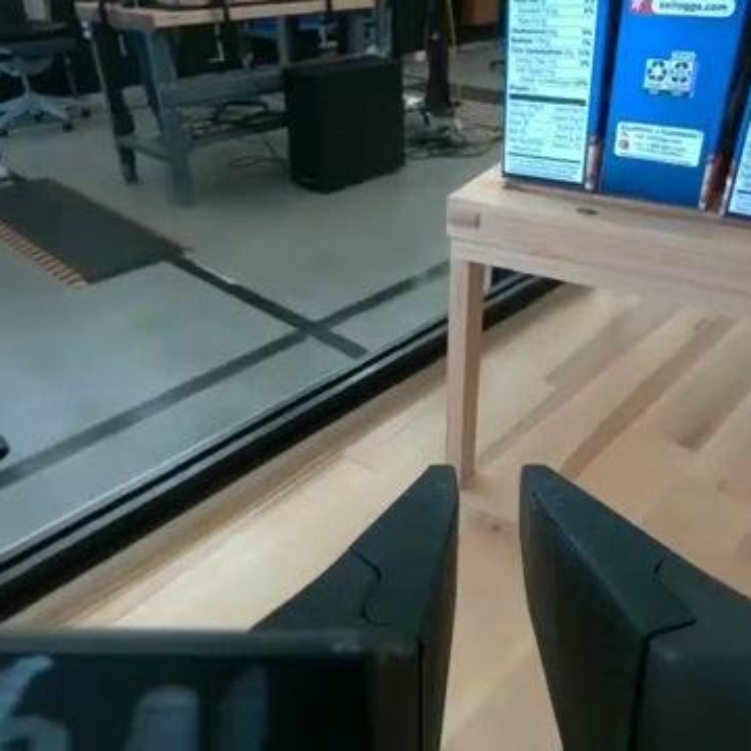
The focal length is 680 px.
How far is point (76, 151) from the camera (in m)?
4.103
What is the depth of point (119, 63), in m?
3.379
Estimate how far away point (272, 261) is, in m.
2.751
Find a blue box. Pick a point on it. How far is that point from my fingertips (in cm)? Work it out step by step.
Where the fingertips would meet: at (497, 499), depth ≈ 11.0 cm
Blue box: at (551, 59), depth ≈ 25.6 cm
Forward = object depth − fingertip depth = 25.6 − 11.0 = 14.6 cm
Right of the fingertips ≈ 3.5 cm
Down from the fingertips ≈ -14.2 cm
Total distance = √(forward² + right² + down²) = √(14.6² + 3.5² + (-14.2)²) = 20.7 cm
